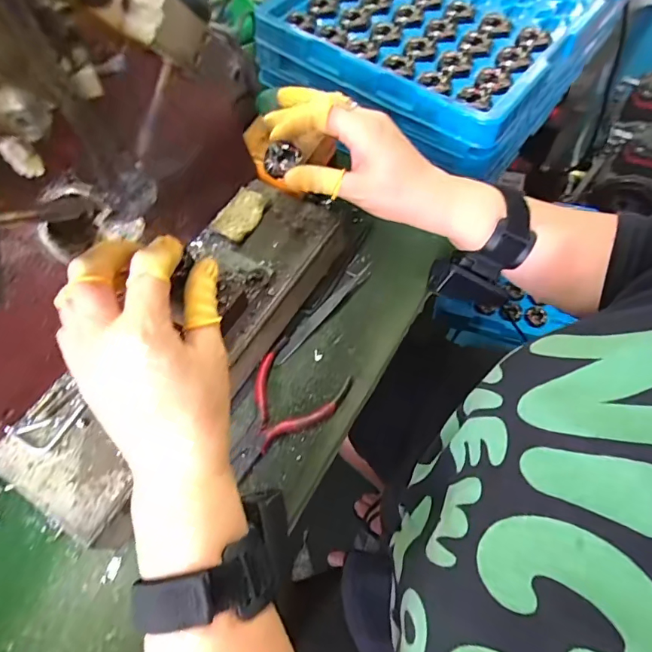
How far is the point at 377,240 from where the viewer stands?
1.375 ft

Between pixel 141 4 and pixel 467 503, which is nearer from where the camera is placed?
pixel 141 4

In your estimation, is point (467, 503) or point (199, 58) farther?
point (467, 503)

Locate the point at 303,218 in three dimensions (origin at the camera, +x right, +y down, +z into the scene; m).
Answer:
(-0.019, -0.089, 0.371)

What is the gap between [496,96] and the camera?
15.22 inches

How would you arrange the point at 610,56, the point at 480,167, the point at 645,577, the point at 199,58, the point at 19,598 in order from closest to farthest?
the point at 645,577, the point at 199,58, the point at 19,598, the point at 480,167, the point at 610,56

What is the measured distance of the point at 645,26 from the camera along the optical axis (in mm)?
1136

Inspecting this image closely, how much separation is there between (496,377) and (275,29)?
0.390 meters

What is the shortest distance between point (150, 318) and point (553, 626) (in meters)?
0.215

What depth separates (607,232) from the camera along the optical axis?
35.2 cm

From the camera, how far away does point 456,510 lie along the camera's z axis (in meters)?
0.251

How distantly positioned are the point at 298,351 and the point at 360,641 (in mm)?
261

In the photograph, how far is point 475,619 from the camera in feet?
0.645

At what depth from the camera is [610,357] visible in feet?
0.729

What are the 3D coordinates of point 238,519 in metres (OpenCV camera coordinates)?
(-0.046, 0.102, 0.234)

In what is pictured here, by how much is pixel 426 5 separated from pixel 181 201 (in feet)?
1.079

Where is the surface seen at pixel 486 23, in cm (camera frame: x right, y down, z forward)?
(15.7, -29.6, 43.6)

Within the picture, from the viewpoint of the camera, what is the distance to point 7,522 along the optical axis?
32.1 cm

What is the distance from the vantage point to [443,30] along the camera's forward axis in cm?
43.6

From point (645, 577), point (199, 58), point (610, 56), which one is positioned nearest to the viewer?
point (645, 577)

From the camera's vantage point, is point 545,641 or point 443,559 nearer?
point 545,641

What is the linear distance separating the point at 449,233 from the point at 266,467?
9.06 inches

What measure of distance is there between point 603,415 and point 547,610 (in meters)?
0.088
